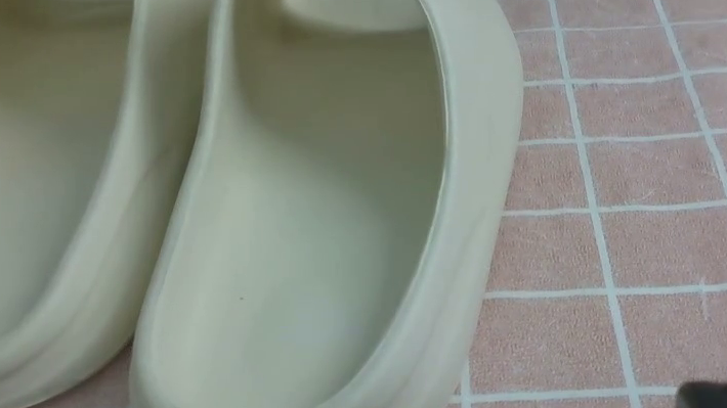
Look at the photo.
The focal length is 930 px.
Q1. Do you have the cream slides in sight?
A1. yes

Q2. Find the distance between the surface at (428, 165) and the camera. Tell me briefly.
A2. Looks like 33.9 cm.

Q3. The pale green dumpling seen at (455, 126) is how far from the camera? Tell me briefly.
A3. I can't see the pale green dumpling here.

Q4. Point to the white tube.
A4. I don't see the white tube anywhere in the frame.

